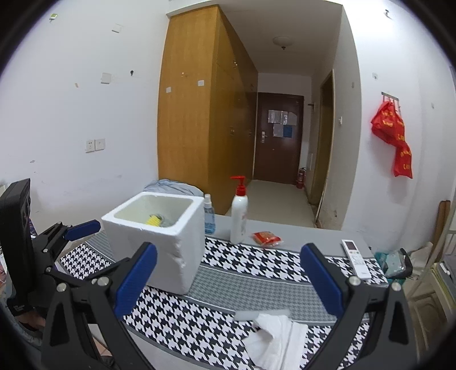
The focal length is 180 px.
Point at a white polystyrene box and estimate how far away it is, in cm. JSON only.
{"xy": [168, 250], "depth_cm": 27.3}
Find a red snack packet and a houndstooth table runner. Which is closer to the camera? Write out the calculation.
Red snack packet: at (266, 238), depth ~ 50.2 cm
Houndstooth table runner: at (228, 265), depth ~ 42.0 cm
Compare the depths: 42.0 < 50.2
Closer: houndstooth table runner
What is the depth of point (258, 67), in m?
2.967
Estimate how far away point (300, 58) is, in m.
2.135
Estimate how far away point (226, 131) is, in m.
1.914
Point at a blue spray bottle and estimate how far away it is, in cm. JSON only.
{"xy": [209, 215], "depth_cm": 54.4}
